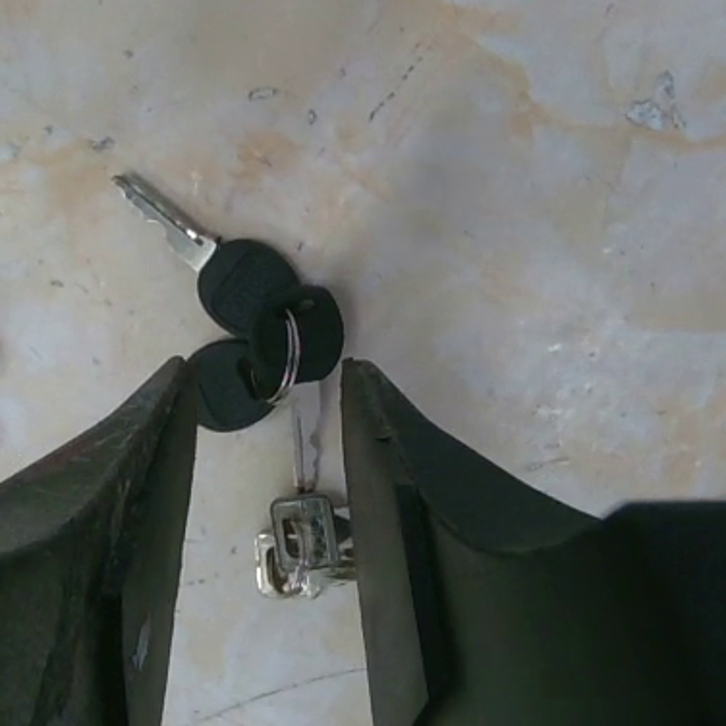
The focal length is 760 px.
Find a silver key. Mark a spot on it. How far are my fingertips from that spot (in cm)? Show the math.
Where the fingertips would meet: pixel (272, 375), depth ≈ 14.9 cm
Silver key: pixel (195, 246), depth ≈ 18.5 cm
Forward = object depth - fingertip depth = 18.5 - 14.9 = 3.6 cm
Right of the fingertips ≈ -2.0 cm
Down from the fingertips ≈ -2.7 cm
Straight-line distance = √(forward² + right² + down²) = √(3.6² + (-2.0)² + (-2.7)²) = 4.9 cm
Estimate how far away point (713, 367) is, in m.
0.17
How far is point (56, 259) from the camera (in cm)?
19.4
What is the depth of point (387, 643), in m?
0.10
